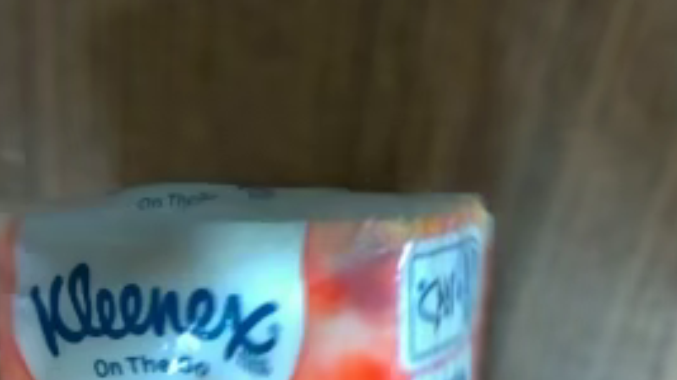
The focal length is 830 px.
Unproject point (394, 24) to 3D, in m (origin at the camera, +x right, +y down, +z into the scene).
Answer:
(0.008, -0.021, 0.106)

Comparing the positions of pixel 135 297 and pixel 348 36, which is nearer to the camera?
pixel 135 297

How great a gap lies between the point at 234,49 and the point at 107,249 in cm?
3.7

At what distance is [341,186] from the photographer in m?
0.116

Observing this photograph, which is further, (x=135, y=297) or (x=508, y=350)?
(x=508, y=350)

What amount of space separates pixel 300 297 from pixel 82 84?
2.08 inches

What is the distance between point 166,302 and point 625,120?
0.062 m

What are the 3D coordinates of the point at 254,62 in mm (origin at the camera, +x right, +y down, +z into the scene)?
(-10, -17, 111)

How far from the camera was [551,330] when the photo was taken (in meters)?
0.118

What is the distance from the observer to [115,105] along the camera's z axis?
11.7 centimetres

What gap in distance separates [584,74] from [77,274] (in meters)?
0.065

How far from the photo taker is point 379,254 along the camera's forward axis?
0.081 m

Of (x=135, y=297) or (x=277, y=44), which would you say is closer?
(x=135, y=297)

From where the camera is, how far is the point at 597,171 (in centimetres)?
10.8

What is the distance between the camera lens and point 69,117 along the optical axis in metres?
0.119

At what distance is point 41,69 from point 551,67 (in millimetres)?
68

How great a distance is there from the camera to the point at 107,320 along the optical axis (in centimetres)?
8.6

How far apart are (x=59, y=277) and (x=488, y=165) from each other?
2.16 inches

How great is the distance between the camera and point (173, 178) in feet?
0.390

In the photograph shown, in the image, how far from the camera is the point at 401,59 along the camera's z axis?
0.353 feet

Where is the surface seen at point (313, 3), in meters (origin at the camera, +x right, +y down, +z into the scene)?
(-0.003, -0.024, 0.107)
